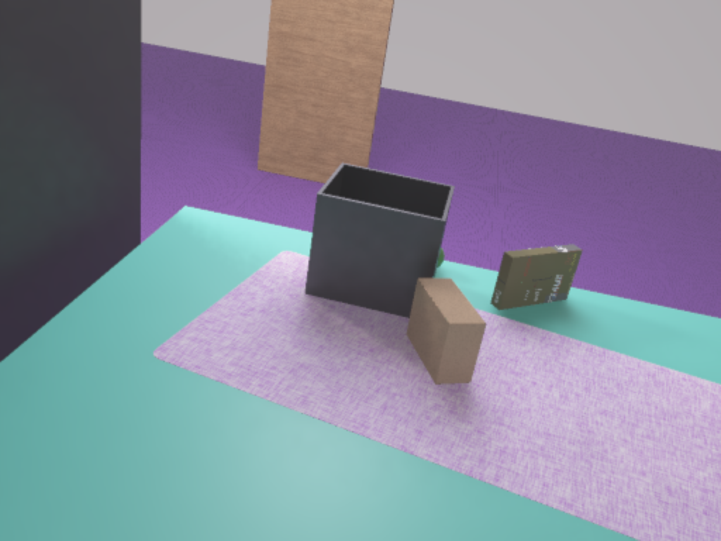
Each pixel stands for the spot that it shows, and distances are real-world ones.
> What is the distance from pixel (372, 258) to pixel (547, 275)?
about 26.1 centimeters
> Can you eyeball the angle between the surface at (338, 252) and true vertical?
about 0°
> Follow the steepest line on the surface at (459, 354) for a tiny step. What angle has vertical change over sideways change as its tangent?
about 90°
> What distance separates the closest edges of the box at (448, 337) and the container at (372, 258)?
about 2.9 centimeters
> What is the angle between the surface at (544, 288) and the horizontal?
about 90°
